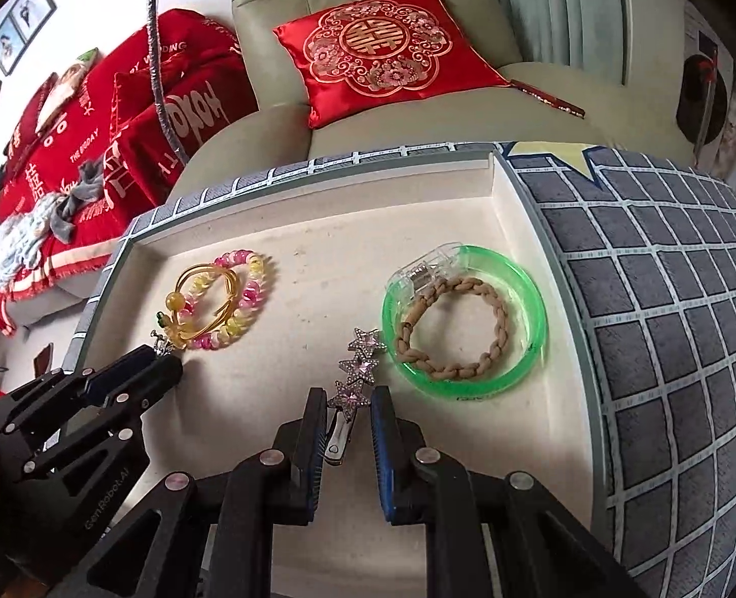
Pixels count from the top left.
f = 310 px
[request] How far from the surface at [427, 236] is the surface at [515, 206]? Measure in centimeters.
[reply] Estimated: 5.4 cm.
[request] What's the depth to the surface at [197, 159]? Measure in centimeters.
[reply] 47.4 cm, roughly.
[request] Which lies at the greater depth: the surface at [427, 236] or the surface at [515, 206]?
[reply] I think the surface at [427, 236].
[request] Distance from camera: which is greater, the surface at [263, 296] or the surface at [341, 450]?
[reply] That would be the surface at [263, 296].
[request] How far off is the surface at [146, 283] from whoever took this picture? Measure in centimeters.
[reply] Estimated at 21.8 cm.
